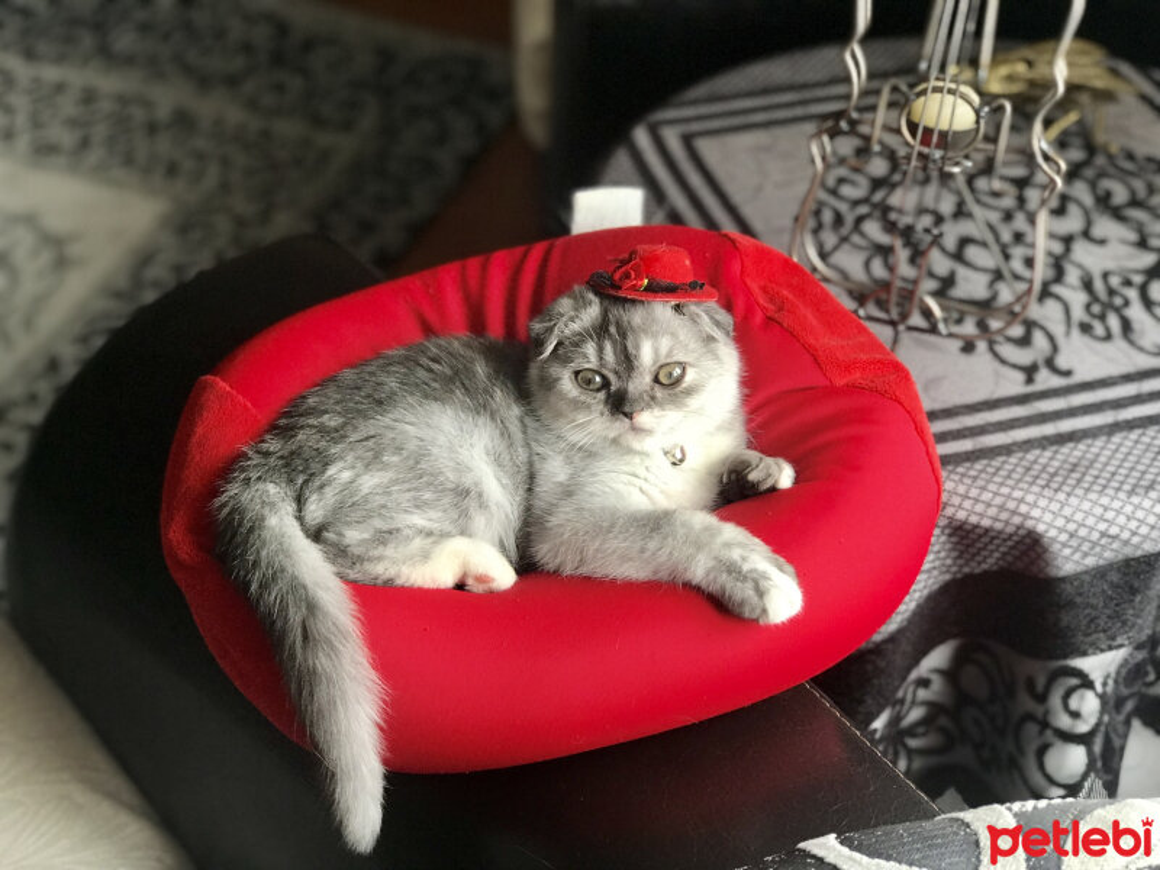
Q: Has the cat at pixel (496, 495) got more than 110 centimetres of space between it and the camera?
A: No
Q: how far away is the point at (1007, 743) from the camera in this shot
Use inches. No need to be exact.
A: About 35 inches
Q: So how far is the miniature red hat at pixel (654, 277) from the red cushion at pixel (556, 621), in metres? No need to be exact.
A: About 0.18 metres
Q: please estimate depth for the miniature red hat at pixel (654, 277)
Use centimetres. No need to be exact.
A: About 79 centimetres
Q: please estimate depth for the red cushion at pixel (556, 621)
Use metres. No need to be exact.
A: About 0.71 metres
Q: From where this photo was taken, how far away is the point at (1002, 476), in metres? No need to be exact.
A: About 0.87 metres
